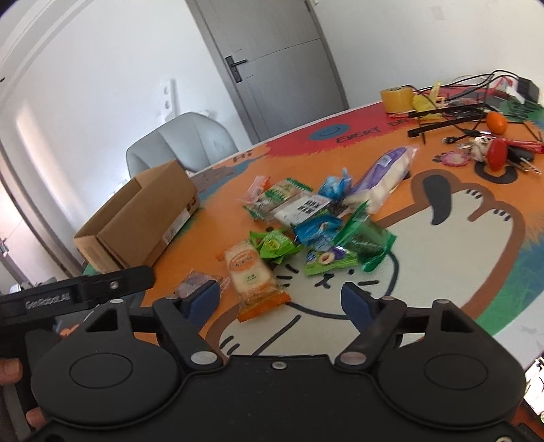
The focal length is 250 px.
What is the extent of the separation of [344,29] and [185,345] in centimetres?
174.2

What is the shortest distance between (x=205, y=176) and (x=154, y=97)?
5.244 feet

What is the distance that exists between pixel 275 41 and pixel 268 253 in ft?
6.357

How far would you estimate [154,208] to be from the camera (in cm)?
35.2

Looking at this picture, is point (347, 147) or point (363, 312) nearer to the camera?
point (363, 312)

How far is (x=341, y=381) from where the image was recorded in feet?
0.159

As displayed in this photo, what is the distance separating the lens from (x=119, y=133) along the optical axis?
1.753 m

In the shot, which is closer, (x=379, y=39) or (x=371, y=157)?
(x=371, y=157)

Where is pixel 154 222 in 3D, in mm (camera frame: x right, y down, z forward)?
(-186, -3, 349)

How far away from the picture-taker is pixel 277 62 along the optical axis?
5.460ft

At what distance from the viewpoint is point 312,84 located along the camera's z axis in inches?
70.54

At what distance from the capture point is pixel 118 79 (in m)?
1.505

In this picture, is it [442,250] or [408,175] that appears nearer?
[442,250]

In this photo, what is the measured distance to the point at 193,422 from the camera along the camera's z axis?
1.39 inches

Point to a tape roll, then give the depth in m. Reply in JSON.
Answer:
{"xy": [396, 99], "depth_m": 0.461}

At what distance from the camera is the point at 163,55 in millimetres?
1488

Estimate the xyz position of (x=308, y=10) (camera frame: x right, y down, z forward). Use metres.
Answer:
(0.232, -1.652, 1.431)

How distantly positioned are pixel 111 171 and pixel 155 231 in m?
2.117
